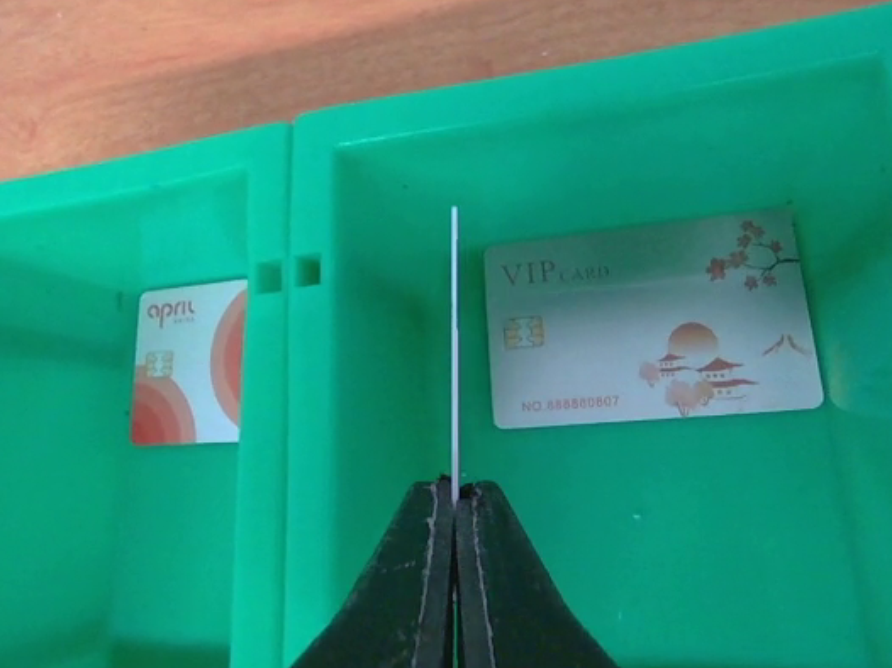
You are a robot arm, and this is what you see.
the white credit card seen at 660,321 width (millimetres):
52
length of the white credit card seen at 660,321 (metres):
0.084
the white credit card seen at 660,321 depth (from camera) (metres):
0.181
